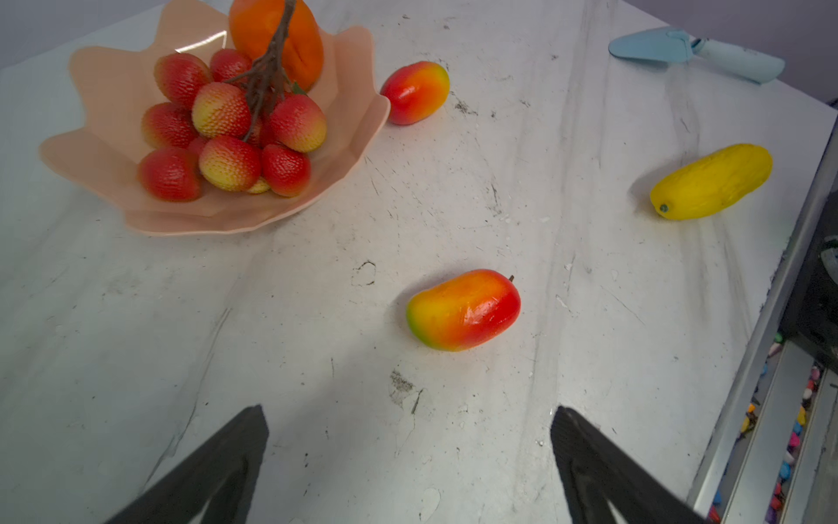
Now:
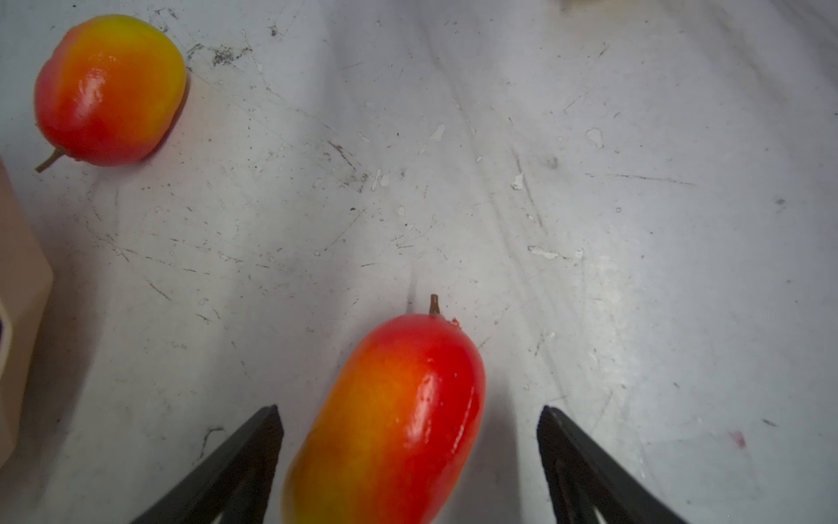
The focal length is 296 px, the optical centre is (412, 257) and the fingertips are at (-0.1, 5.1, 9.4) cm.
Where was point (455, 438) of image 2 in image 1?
[493, 325]
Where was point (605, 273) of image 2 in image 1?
[583, 329]
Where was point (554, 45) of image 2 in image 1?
[621, 223]
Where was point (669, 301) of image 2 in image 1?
[603, 359]
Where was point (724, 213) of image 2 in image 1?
[649, 344]
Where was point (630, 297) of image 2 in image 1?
[588, 345]
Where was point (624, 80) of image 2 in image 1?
[643, 261]
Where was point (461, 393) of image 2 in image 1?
[505, 314]
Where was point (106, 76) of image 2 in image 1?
[421, 88]
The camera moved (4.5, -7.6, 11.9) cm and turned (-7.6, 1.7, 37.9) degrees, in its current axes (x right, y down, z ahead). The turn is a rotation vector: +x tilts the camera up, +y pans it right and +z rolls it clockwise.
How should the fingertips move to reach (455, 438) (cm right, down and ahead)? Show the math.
Match in image 1: (493, 325)
Lens distortion: small
Corrected for the turn = (493, 325) rotated by (7.6, -1.7, -37.9) degrees = (495, 227)
Disparity in y = 227 - 438 = -211 px
Pixels from centre = 227 - 257 = -30 px
Depth = (focal length · move down - pixels from centre · move ahead) / disparity = (296 · (-7.6) - (-30) · 11.9) / (-211) = (-2249.6 - (-357)) / (-211) = -1892.6 / (-211) = 9.0 cm
Right of the camera ≈ 1.3 cm
Down from the camera ≈ 5.1 cm
Offset = (right, down, depth) - fingertips = (1.3, 5.1, 9.0) - (-0.1, 5.1, 9.4) = (1.4, 0.0, -0.4) cm
Between the fingers? yes
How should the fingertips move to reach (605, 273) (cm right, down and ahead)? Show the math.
Match in image 1: (583, 329)
Lens distortion: small, but non-square pixels can throw off triangulation
Depth ≈ 12.2 cm
Right of the camera = (x - centre x) · depth / focal length = (605 - 412) · 12.2 / 296 = 8.0 cm
Down from the camera = (y - centre y) · depth / focal length = (273 - 257) · 12.2 / 296 = 0.7 cm
Offset = (right, down, depth) - fingertips = (8.0, 0.7, 12.2) - (-0.1, 5.1, 9.4) = (8.1, -4.4, 2.8) cm
Between the fingers? no
